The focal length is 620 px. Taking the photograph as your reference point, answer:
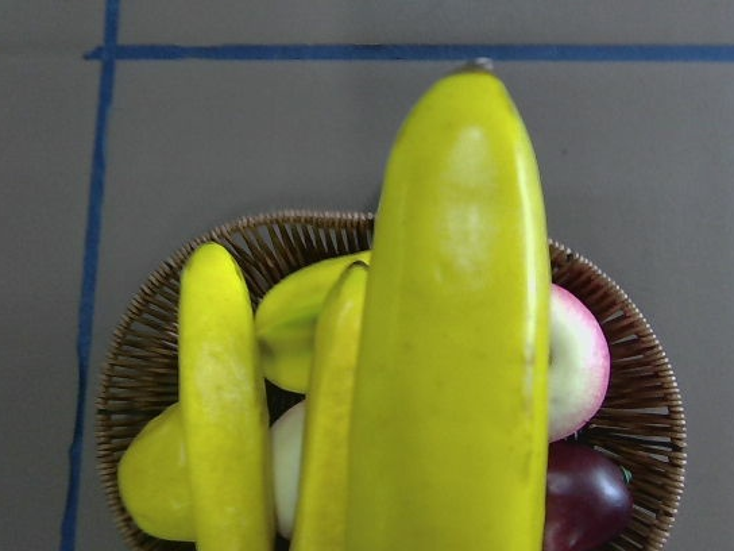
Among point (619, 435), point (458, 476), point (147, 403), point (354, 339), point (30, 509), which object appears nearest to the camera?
point (458, 476)

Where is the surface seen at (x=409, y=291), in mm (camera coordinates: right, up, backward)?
(9, -3, -134)

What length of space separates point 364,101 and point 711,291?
23.3cm

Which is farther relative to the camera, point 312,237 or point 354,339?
point 312,237

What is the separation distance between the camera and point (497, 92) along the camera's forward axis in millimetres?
146

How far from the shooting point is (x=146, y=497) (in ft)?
0.980

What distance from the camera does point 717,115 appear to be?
362mm

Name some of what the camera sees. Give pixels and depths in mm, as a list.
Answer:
- banana [456, 374]: 127 mm

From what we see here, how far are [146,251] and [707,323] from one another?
0.341m

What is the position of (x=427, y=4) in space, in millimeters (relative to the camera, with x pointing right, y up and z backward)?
(37, 168, -390)

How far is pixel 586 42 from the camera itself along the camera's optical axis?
37.5 centimetres

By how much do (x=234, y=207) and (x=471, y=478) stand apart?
301 mm

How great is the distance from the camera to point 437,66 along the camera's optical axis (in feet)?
1.267

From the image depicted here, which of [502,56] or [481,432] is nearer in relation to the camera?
[481,432]

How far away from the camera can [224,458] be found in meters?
0.272

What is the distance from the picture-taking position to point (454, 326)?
12.9 cm

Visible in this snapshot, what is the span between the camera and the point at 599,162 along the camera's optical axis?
368mm

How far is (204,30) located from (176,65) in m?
0.029
